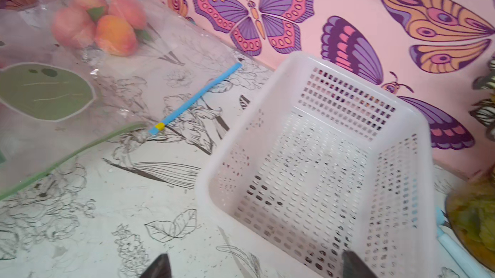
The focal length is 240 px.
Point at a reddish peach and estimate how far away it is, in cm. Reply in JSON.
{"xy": [73, 30], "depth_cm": 43.4}
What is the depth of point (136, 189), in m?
0.34
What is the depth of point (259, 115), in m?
0.35
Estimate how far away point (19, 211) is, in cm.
29.2
